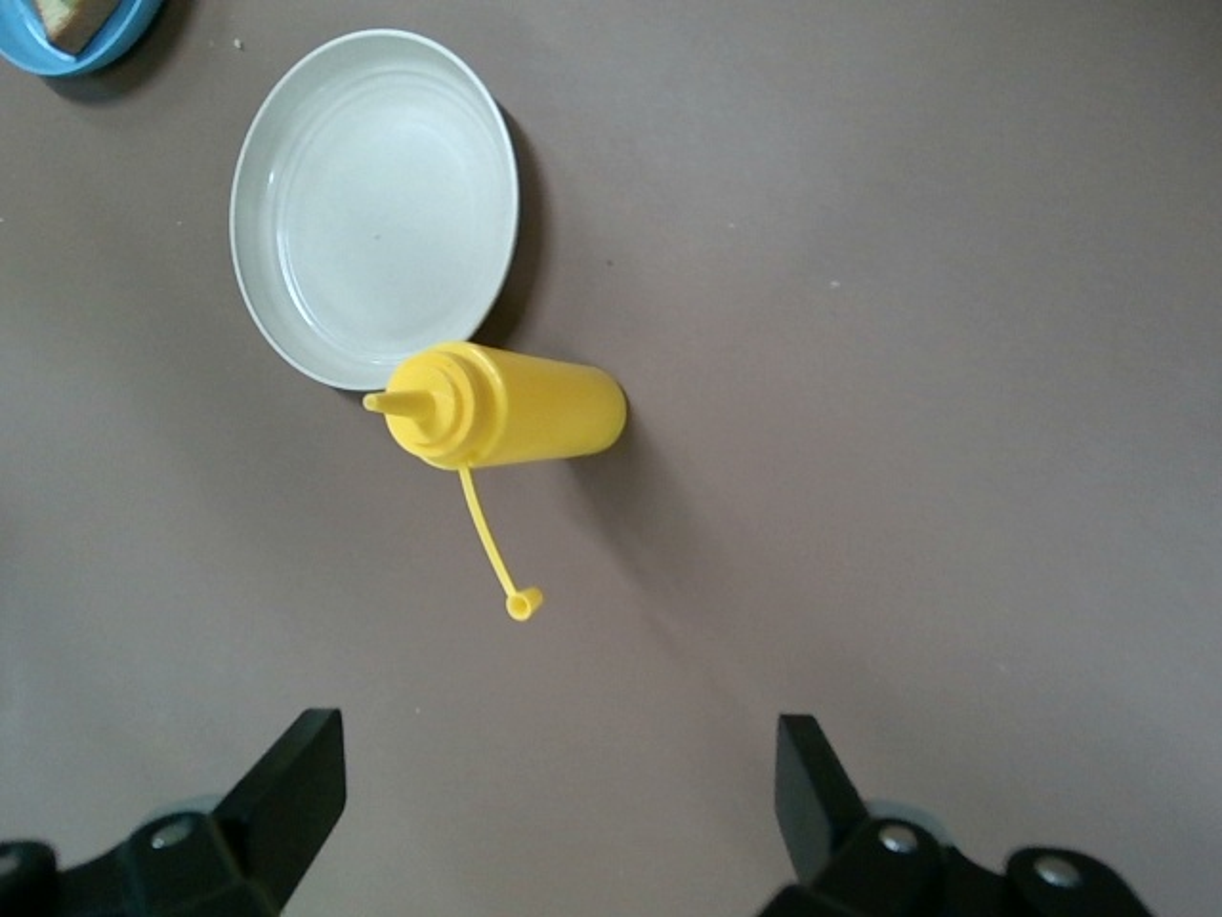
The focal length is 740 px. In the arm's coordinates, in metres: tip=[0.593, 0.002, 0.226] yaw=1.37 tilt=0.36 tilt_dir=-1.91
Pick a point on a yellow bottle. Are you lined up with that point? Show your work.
Yellow bottle: at (464, 405)
Spot straight below the gripper: (746, 549)
Offset right in the picture: about -0.073 m
Offset up in the picture: about 0.073 m
Picture right, in the arm's axes = (cos(yaw), sin(yaw)) = (cos(1.37), sin(1.37)) = (0.199, 0.980)
Picture up, in the arm's axes = (-sin(yaw), cos(yaw)) = (-0.980, 0.199)
Move = offset right * picture right + offset up * picture up = -0.073 * (0.199, 0.980) + 0.073 * (-0.980, 0.199) = (-0.086, -0.057) m
Target = tip + move = (0.593, 0.002) + (-0.086, -0.057) = (0.507, -0.055) m
Length of the move = sqrt((-0.086)^2 + (-0.057)^2) = 0.103 m
Lined up (within 0.02 m)? 0.103 >= 0.02, so no
